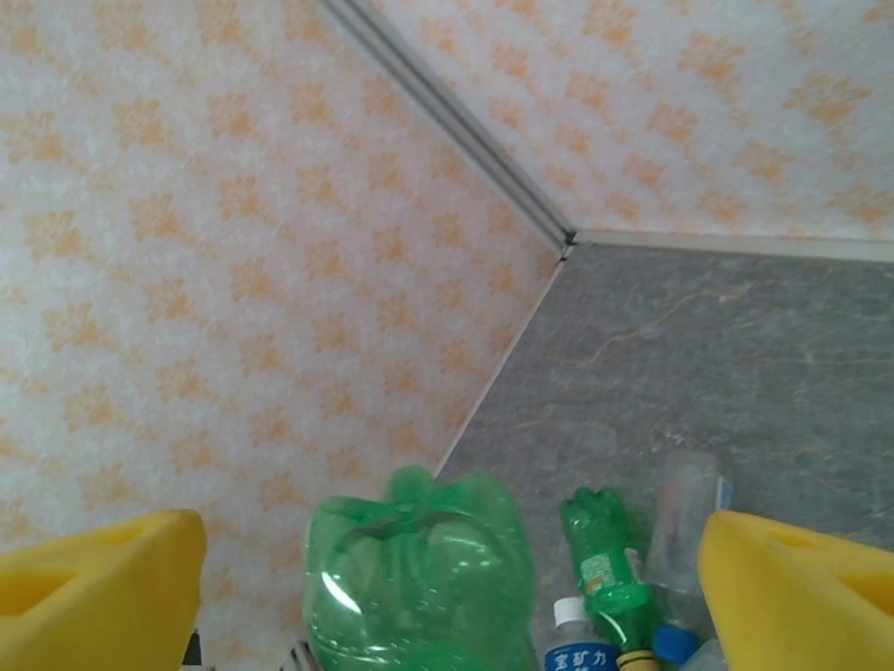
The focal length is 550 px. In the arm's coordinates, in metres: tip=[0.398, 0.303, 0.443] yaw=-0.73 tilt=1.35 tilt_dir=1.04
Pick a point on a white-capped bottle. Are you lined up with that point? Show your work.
White-capped bottle: at (576, 646)
Going straight down, the gripper lands: below the image
Error right in the image ≈ -0.193 m
Error up in the image ≈ 0.101 m
Image right, in the arm's axes = (cos(yaw), sin(yaw)) = (cos(-0.73), sin(-0.73)) = (0.745, -0.667)
Image up, in the arm's axes = (-sin(yaw), cos(yaw)) = (0.667, 0.745)
Move = error right × image right + error up × image up = -0.193 × (0.745, -0.667) + 0.101 × (0.667, 0.745) = (-0.076, 0.204) m
Goal = tip + move = (0.398, 0.303) + (-0.076, 0.204) = (0.322, 0.507) m
Length of the move = √((-0.076)² + 0.204²) = 0.218 m
Lined up (within 0.02 m)? 0.218 ≥ 0.02, so no
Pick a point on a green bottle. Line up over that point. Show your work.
Green bottle: at (619, 601)
Going straight down, the gripper lands: below the image
Error right in the image ≈ -0.149 m
Error up in the image ≈ 0.128 m
Image right, in the arm's axes = (cos(yaw), sin(yaw)) = (cos(-0.73), sin(-0.73)) = (0.745, -0.667)
Image up, in the arm's axes = (-sin(yaw), cos(yaw)) = (0.667, 0.745)
Move = error right × image right + error up × image up = -0.149 × (0.745, -0.667) + 0.128 × (0.667, 0.745) = (-0.026, 0.195) m
Goal = tip + move = (0.398, 0.303) + (-0.026, 0.195) = (0.372, 0.498) m
Length of the move = √((-0.026)² + 0.195²) = 0.197 m
Already lined up (within 0.02 m)? 0.197 ≥ 0.02, so no
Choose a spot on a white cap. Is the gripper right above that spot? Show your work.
White cap: at (569, 608)
Going straight down, the gripper lands: below the image
Error right in the image ≈ -0.202 m
Error up in the image ≈ 0.137 m
Image right, in the arm's axes = (cos(yaw), sin(yaw)) = (cos(-0.73), sin(-0.73)) = (0.745, -0.667)
Image up, in the arm's axes = (-sin(yaw), cos(yaw)) = (0.667, 0.745)
Move = error right × image right + error up × image up = -0.202 × (0.745, -0.667) + 0.137 × (0.667, 0.745) = (-0.059, 0.237) m
Goal = tip + move = (0.398, 0.303) + (-0.059, 0.237) = (0.339, 0.540) m
Length of the move = √((-0.059)² + 0.237²) = 0.244 m
Lined up (within 0.02 m)? 0.244 ≥ 0.02, so no
